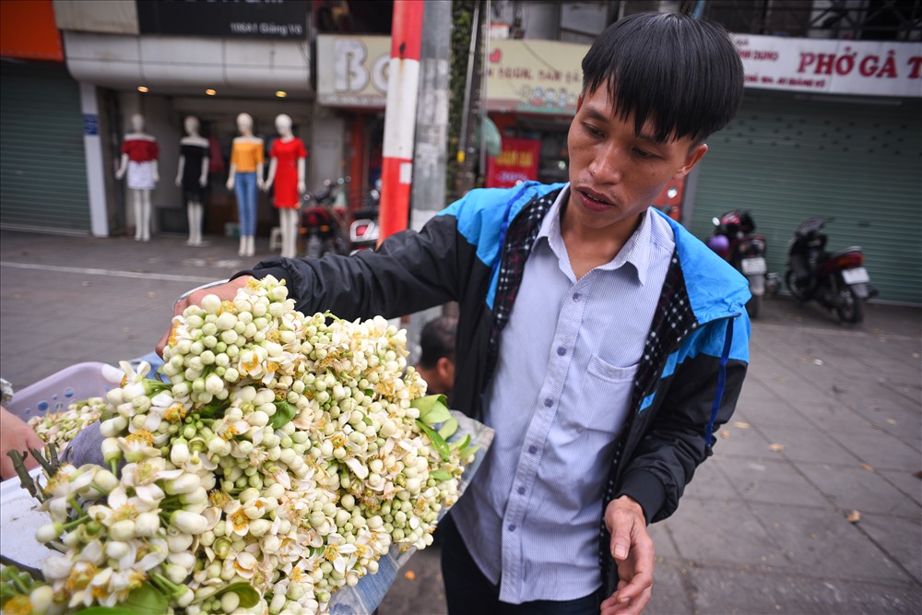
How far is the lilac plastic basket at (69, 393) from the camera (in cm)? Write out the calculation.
Edge pixels: (5, 406), (121, 370)
True size ≈ 39.5 cm
Size in the image = sqrt((121 - 5)^2 + (406 - 370)^2) = 121 px
Focal length ≈ 540 px
Depth = focal length * true size / size in the image = 540 * 39.5 / 121 = 176.3 cm
